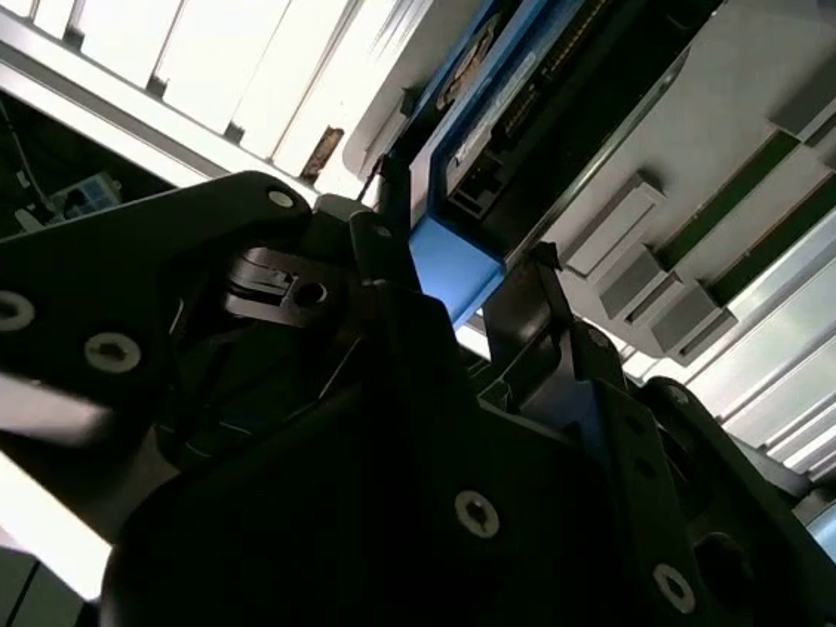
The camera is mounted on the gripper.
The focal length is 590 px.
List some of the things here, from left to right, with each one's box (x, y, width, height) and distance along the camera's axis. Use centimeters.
gray metal block: [145, 74, 22, 25]; 26.9 cm
light blue plastic object: [409, 216, 95, 113]; 12.7 cm
gray metal block: [562, 172, 104, 108]; 27.1 cm
gray metal block: [600, 245, 67, 74]; 27.9 cm
gray metal block: [652, 283, 83, 82]; 28.4 cm

